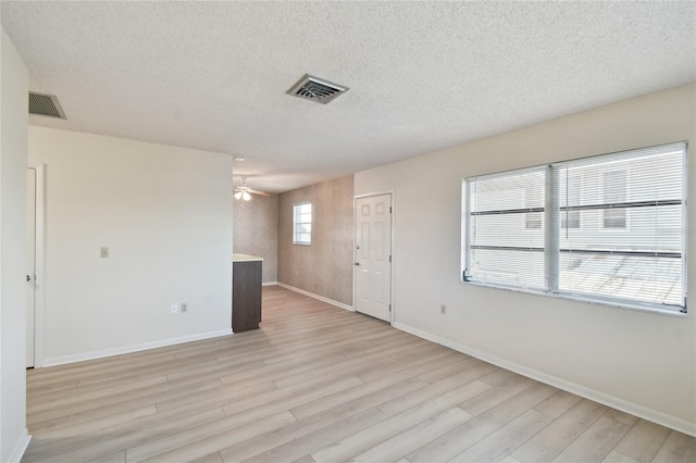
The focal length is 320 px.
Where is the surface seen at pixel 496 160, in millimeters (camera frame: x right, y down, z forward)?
(1660, -797, 3529)

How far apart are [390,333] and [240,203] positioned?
17.8ft

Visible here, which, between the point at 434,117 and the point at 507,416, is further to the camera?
the point at 434,117

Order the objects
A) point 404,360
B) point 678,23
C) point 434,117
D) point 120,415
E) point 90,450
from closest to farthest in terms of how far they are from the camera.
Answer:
point 678,23, point 90,450, point 120,415, point 434,117, point 404,360

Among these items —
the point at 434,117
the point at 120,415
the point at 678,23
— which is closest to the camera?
the point at 678,23

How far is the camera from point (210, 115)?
9.64 feet

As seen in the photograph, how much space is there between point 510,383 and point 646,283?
4.67ft

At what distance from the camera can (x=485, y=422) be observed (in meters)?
2.39

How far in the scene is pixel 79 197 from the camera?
3461 mm

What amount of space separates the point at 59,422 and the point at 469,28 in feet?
12.4

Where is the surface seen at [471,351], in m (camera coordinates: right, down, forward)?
(1.45, 1.41, 3.71)

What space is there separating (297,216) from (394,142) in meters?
4.50

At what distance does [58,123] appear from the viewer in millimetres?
3176

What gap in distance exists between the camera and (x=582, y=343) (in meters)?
2.80

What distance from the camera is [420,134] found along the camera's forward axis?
3.49 metres

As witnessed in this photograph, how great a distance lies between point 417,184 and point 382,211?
2.79 ft

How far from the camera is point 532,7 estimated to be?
60.2 inches

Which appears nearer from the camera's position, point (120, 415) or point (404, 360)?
point (120, 415)

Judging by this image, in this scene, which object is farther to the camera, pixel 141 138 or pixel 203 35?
pixel 141 138

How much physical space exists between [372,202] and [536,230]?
8.78 feet

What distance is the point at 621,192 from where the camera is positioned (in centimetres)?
264

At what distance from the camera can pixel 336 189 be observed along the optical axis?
6.33 meters

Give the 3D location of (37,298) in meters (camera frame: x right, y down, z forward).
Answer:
(-3.22, 0.69, 3.27)
